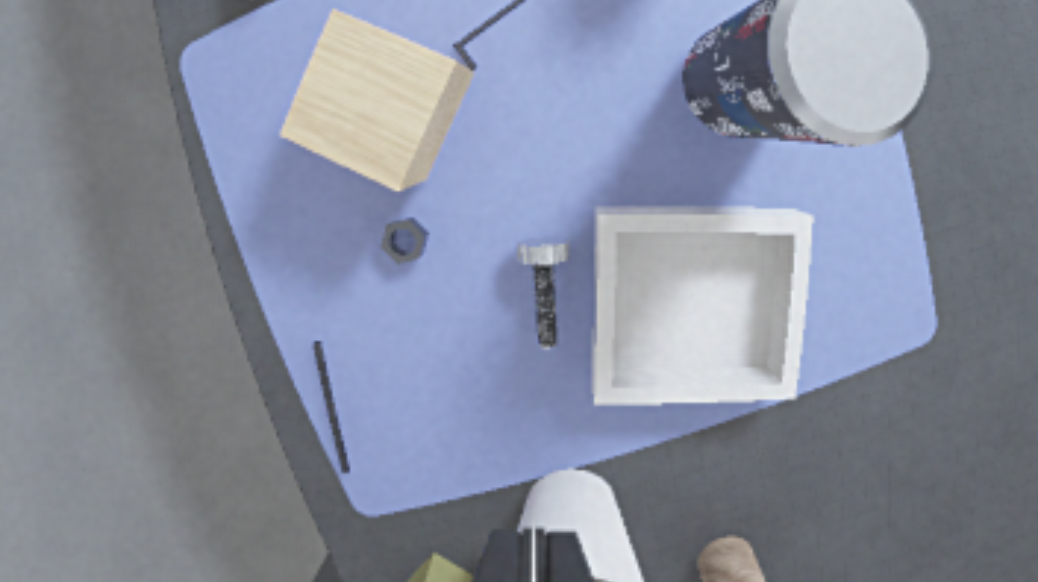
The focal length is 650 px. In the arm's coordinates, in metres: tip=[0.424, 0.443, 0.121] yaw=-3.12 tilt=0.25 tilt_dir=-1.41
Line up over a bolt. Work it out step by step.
Bolt: pixel (545, 283)
Spot straight below the gripper: (549, 293)
Offset right in the picture ≈ -0.002 m
Offset up in the picture ≈ 0.006 m
Picture right, in the arm's axes = (cos(yaw), sin(yaw)) = (cos(-3.12), sin(-3.12)) = (-1.000, -0.022)
Picture up, in the arm's axes = (-sin(yaw), cos(yaw)) = (0.022, -1.000)
Move = offset right × picture right + offset up × picture up = -0.002 × (-1.000, -0.022) + 0.006 × (0.022, -1.000) = (0.002, -0.006) m
New position = tip + move = (0.424, 0.443) + (0.002, -0.006) = (0.426, 0.437) m
Length of the move = √(0.002² + (-0.006)²) = 0.006 m
Lined up to begin with (within 0.02 m)? 0.006 < 0.02, so yes
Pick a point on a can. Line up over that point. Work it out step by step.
Can: pixel (815, 63)
Spot straight below the gripper: (549, 293)
Offset right in the picture ≈ 0.072 m
Offset up in the picture ≈ 0.095 m
Picture right, in the arm's axes = (cos(yaw), sin(yaw)) = (cos(-3.12), sin(-3.12)) = (-1.000, -0.022)
Picture up, in the arm's axes = (-sin(yaw), cos(yaw)) = (0.022, -1.000)
Move = offset right × picture right + offset up × picture up = 0.072 × (-1.000, -0.022) + 0.095 × (0.022, -1.000) = (-0.070, -0.097) m
New position = tip + move = (0.424, 0.443) + (-0.070, -0.097) = (0.354, 0.346) m
Length of the move = √((-0.070)² + (-0.097)²) = 0.120 m
Lined up to begin with (within 0.02 m)? 0.120 ≥ 0.02, so no
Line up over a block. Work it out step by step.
Block: pixel (374, 101)
Spot straight below the gripper: (549, 293)
Offset right in the picture ≈ -0.068 m
Offset up in the picture ≈ 0.086 m
Picture right, in the arm's axes = (cos(yaw), sin(yaw)) = (cos(-3.12), sin(-3.12)) = (-1.000, -0.022)
Picture up, in the arm's axes = (-sin(yaw), cos(yaw)) = (0.022, -1.000)
Move = offset right × picture right + offset up × picture up = -0.068 × (-1.000, -0.022) + 0.086 × (0.022, -1.000) = (0.070, -0.085) m
New position = tip + move = (0.424, 0.443) + (0.070, -0.085) = (0.494, 0.358) m
Length of the move = √(0.070² + (-0.085)²) = 0.110 m
Lined up to begin with (within 0.02 m)? 0.110 ≥ 0.02, so no
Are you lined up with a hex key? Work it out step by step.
Hex key: pixel (483, 27)
Spot straight below the gripper: (549, 293)
Offset right in the picture ≈ -0.031 m
Offset up in the picture ≈ 0.122 m
Picture right, in the arm's axes = (cos(yaw), sin(yaw)) = (cos(-3.12), sin(-3.12)) = (-1.000, -0.022)
Picture up, in the arm's axes = (-sin(yaw), cos(yaw)) = (0.022, -1.000)
Move = offset right × picture right + offset up × picture up = -0.031 × (-1.000, -0.022) + 0.122 × (0.022, -1.000) = (0.034, -0.121) m
New position = tip + move = (0.424, 0.443) + (0.034, -0.121) = (0.458, 0.322) m
Length of the move = √(0.034² + (-0.121)²) = 0.126 m
Lined up (within 0.02 m)? 0.126 ≥ 0.02, so no
